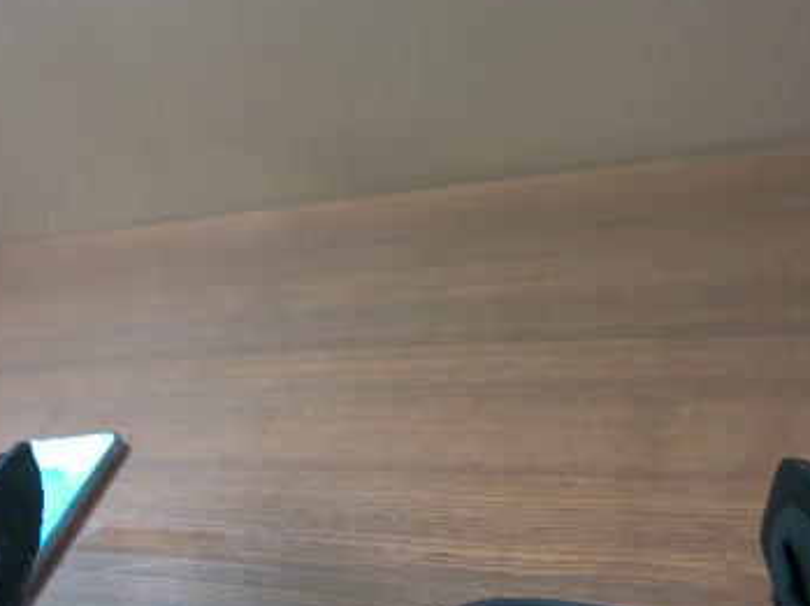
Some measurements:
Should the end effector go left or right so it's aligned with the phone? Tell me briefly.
From what I can see, left.
